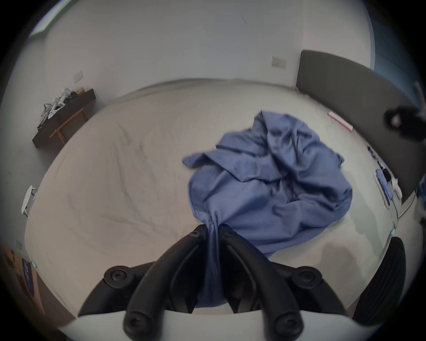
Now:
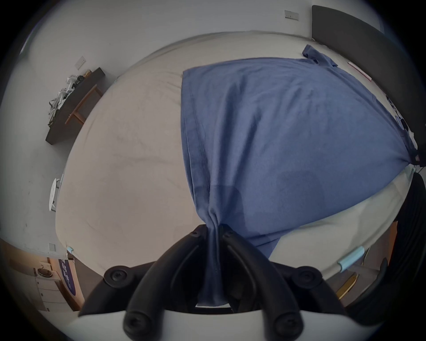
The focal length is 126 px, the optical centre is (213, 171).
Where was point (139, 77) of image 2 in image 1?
[109, 124]
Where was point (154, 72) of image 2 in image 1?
[120, 124]
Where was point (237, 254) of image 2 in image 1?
on the gripper
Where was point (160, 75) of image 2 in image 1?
[118, 134]
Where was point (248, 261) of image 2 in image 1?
on the gripper
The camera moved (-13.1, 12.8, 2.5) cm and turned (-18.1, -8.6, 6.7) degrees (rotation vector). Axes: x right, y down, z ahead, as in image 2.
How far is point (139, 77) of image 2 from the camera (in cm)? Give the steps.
In image 1: (109, 124)
Lens distortion: too large to triangulate
Depth ≈ 42.9 cm
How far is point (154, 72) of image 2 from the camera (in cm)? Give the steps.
In image 1: (120, 124)
Lens distortion: too large to triangulate
Depth ≈ 39.5 cm
